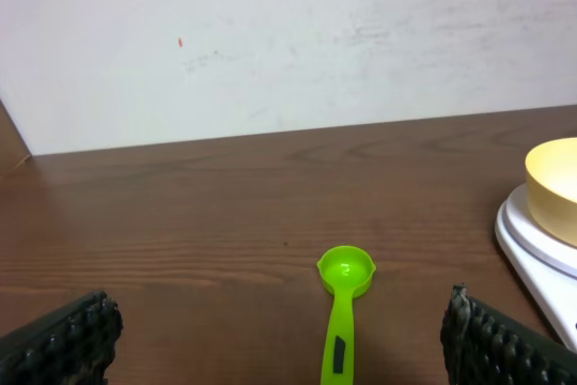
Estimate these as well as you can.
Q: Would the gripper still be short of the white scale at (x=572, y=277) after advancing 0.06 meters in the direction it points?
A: Yes.
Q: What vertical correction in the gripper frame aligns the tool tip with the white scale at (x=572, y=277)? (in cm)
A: down by 9.4
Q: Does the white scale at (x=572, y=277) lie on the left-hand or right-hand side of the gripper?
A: right
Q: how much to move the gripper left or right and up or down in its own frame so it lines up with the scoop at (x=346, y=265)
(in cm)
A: right by 5.5, down by 11.9
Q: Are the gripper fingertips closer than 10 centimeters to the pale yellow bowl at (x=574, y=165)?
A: No.
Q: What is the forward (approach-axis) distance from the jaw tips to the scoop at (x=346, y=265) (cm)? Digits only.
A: 17.5
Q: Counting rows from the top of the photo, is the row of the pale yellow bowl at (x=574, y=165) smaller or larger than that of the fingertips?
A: Smaller.
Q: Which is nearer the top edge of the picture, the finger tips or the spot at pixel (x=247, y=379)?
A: The finger tips.
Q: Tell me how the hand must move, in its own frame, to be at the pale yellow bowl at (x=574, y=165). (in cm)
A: right by 25.7, down by 4.0, forward by 21.4
